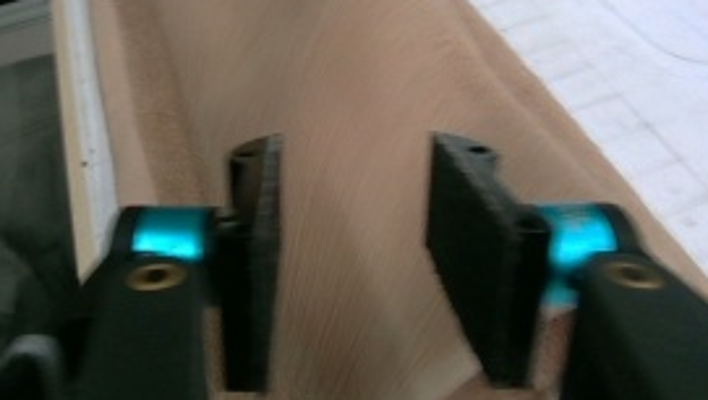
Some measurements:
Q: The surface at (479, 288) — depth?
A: About 87 millimetres.
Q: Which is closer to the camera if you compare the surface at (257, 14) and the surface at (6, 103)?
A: The surface at (257, 14).
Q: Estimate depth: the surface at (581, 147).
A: About 241 millimetres.
